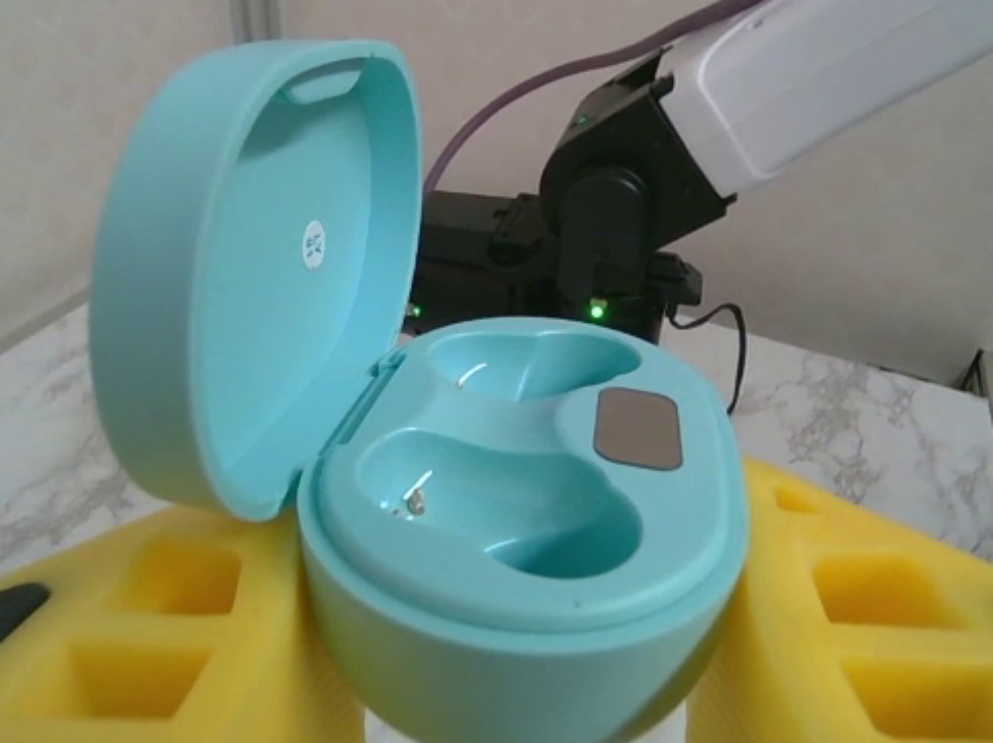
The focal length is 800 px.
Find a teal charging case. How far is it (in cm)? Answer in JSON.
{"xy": [514, 490], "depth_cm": 7.4}
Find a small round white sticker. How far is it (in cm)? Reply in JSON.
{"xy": [314, 238], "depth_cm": 9.0}
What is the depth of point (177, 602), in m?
0.069
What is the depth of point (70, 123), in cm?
64.2
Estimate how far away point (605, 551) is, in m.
0.067
